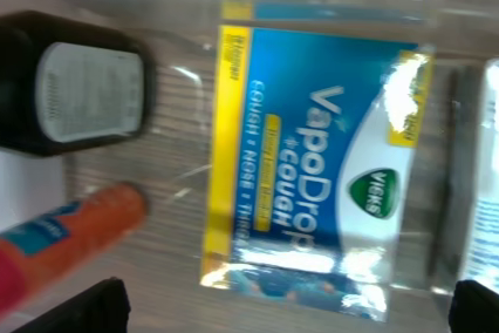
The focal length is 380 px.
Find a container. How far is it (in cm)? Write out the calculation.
Position in the image: (35, 80)
Opposite edges: (33, 12), (33, 154)
Apparent size = 154 − 12 = 142 px
Physical size ≈ 5.3 cm
Depth = focal length × physical size ÷ apparent size = 380 × 5.3 ÷ 142 = 14.2 cm
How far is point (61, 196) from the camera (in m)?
0.215
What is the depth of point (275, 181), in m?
0.155
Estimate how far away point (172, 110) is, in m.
0.193
